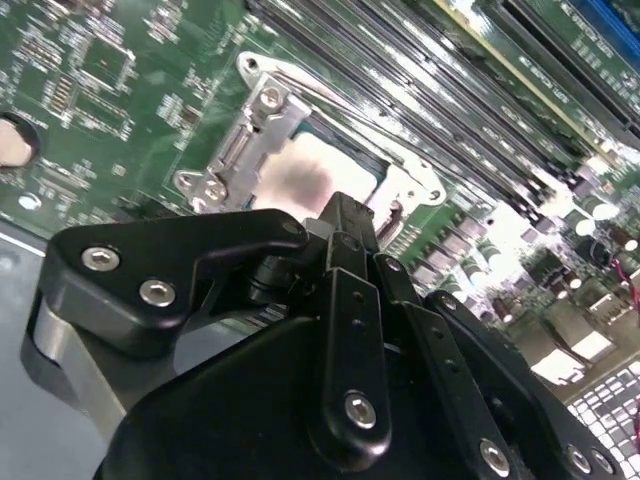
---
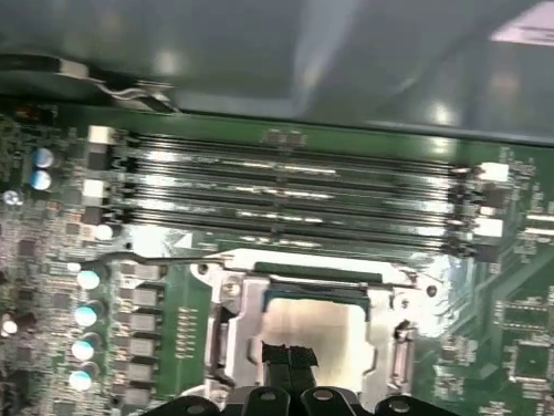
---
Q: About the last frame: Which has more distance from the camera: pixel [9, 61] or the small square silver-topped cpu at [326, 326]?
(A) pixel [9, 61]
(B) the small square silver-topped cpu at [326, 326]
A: (B)
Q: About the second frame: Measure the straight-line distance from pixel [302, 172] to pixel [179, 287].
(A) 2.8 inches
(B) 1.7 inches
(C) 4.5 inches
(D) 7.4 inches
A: (A)
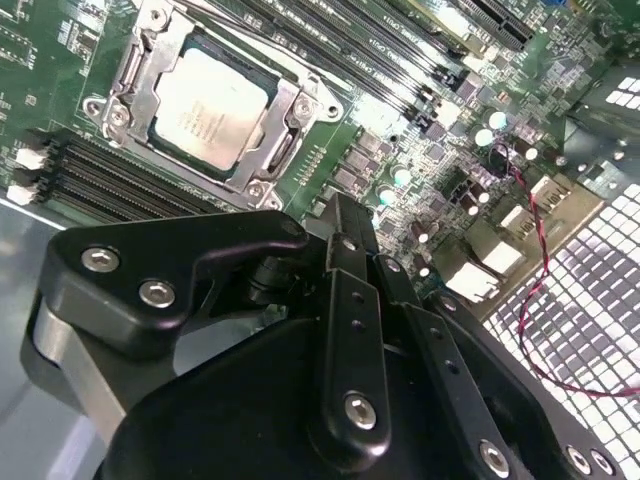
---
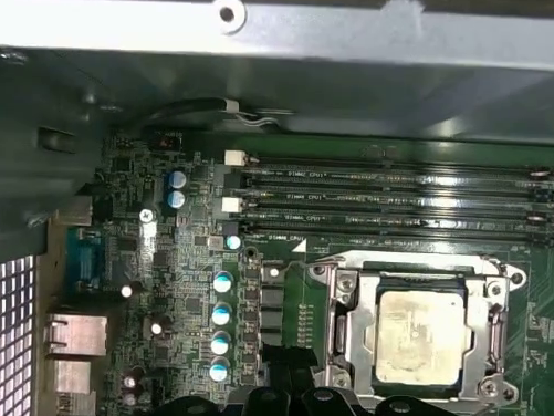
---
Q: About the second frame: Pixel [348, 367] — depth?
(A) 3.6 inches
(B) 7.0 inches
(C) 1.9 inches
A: (B)
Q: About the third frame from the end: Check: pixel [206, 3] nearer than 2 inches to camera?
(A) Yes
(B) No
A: (B)
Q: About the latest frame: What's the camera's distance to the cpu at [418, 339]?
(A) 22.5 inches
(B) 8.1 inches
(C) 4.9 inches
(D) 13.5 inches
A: (B)
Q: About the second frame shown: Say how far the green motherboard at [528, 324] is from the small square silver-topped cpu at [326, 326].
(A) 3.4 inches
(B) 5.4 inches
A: (A)
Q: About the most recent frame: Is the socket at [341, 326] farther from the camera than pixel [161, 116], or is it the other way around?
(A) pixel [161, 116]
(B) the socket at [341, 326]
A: (B)
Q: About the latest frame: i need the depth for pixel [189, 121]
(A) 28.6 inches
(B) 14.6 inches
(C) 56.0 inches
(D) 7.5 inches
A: (D)
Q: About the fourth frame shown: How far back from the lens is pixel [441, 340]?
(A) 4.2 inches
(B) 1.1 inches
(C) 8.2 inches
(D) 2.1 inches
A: (C)
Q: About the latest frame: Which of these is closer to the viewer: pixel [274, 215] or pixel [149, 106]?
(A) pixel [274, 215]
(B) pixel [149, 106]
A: (B)
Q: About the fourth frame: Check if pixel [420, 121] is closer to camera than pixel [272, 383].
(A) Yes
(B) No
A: (B)
